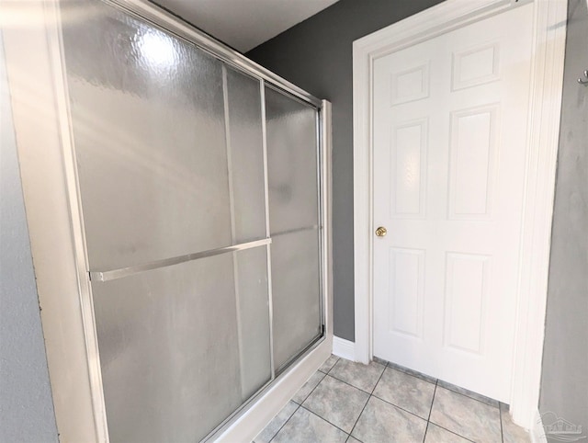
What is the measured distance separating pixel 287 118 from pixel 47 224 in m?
1.22

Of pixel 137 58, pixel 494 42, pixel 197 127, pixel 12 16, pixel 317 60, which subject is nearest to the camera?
pixel 12 16

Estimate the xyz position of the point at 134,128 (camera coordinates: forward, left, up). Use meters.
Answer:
(0.83, 0.53, 0.31)

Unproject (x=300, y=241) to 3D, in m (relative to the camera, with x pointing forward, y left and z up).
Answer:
(1.65, -0.05, -0.13)

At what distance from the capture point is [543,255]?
3.74 ft

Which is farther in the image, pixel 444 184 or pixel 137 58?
pixel 444 184

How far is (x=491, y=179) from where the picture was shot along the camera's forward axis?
4.26ft

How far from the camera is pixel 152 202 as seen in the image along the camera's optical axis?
0.88m

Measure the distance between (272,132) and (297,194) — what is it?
0.40 metres

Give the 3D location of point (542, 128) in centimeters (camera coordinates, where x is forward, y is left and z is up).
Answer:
(110, -109, 41)

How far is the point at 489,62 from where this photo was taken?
1263 mm

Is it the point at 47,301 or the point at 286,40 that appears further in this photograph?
the point at 286,40

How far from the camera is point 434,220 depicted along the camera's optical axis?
1478mm

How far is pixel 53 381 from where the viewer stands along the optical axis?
66 centimetres

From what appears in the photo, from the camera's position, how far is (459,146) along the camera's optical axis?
137cm

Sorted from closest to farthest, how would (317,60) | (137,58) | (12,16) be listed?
(12,16), (137,58), (317,60)

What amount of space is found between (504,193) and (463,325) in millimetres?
775

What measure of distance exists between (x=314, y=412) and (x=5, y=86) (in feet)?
5.69

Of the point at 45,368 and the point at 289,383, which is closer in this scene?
the point at 45,368

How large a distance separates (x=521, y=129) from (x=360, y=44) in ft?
3.29

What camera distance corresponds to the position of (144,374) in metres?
0.88

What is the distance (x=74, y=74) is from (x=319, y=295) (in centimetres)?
167

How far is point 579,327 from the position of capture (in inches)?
33.6
